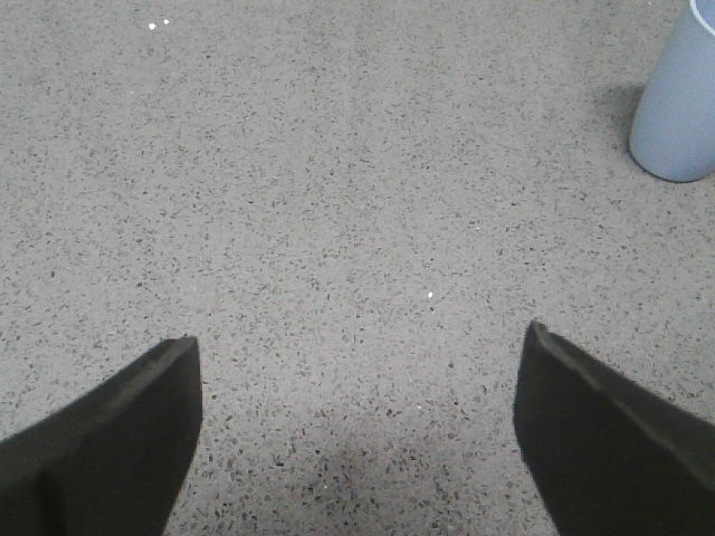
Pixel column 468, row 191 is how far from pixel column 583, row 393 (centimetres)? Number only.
27.0
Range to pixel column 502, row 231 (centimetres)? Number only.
33.3
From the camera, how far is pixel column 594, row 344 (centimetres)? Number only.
29.4
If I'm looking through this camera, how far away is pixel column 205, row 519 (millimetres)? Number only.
241
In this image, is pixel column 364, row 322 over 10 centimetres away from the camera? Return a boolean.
true
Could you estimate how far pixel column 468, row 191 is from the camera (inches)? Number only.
13.8
